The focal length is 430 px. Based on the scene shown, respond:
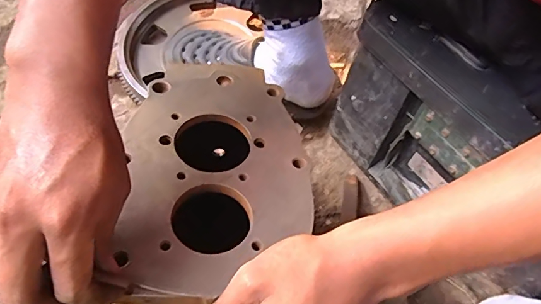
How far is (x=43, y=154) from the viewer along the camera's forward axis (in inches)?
9.18

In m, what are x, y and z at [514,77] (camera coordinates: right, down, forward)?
(0.243, -0.075, 0.434)

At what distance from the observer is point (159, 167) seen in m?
0.352

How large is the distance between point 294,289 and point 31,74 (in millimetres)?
203

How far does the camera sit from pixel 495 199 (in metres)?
0.249

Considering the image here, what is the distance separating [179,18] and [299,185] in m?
0.554

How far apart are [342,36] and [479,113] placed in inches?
18.69

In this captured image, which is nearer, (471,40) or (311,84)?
(471,40)

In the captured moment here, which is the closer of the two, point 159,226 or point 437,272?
point 437,272

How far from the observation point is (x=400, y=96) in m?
0.505

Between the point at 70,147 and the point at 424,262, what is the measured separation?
21.9 centimetres

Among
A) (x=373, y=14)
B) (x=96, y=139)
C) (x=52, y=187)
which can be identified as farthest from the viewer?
(x=373, y=14)

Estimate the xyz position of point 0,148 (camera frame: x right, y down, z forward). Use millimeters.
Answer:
(-158, -2, 244)

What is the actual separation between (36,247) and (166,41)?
0.603 m

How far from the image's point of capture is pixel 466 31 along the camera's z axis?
0.437 metres

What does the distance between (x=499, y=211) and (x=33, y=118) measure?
0.271 metres

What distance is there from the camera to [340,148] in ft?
2.204

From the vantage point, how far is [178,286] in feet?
0.966

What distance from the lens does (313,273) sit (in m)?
0.272

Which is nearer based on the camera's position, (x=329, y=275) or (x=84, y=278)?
(x=84, y=278)

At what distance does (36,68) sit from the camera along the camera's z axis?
24.5 cm

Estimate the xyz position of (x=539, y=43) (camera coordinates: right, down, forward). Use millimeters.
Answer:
(230, -94, 374)

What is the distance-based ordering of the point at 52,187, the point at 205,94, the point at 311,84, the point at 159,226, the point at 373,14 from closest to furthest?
1. the point at 52,187
2. the point at 159,226
3. the point at 205,94
4. the point at 373,14
5. the point at 311,84
